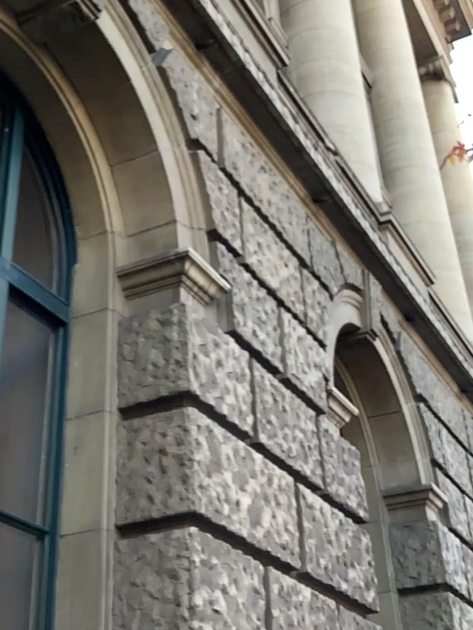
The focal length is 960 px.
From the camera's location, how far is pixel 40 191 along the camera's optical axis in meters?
4.58

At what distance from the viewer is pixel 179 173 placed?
4.85m

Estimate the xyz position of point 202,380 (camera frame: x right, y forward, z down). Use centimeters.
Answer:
(-16, 449, 30)

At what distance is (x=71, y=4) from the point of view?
4344 mm

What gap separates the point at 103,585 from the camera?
12.9 feet

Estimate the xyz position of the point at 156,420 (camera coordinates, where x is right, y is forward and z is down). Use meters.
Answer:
(-0.34, 4.16, 0.45)

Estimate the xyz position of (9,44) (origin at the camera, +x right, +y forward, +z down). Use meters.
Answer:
(-1.06, 4.32, -1.26)

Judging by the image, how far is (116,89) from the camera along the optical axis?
4644 millimetres

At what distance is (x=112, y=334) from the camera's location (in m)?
4.45

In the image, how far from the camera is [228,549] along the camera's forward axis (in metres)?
4.24

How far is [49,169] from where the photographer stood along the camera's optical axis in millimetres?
4705

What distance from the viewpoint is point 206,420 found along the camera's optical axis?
4.42 meters
